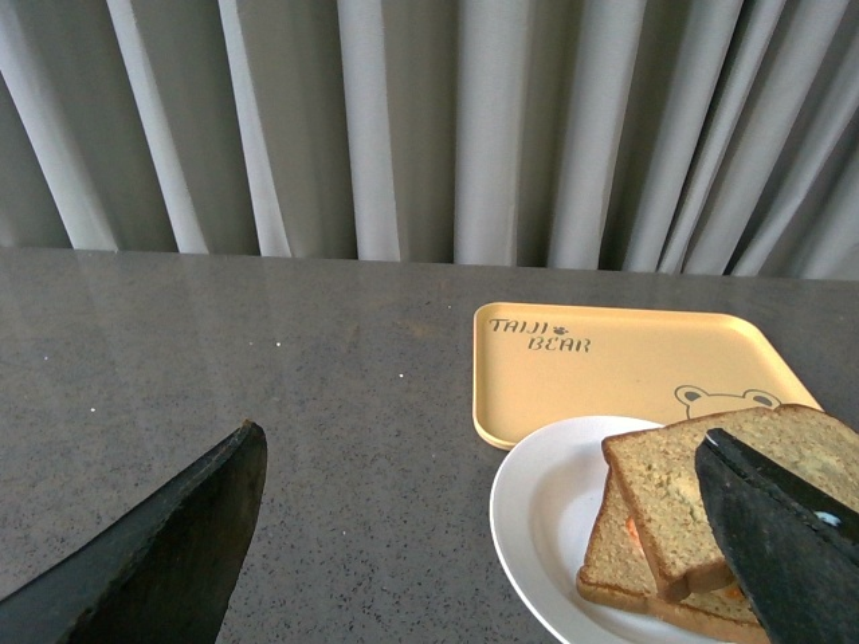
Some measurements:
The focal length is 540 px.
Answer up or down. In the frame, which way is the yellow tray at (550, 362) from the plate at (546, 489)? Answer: up
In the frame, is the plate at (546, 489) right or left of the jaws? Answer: right
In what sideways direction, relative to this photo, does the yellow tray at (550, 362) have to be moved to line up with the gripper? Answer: left
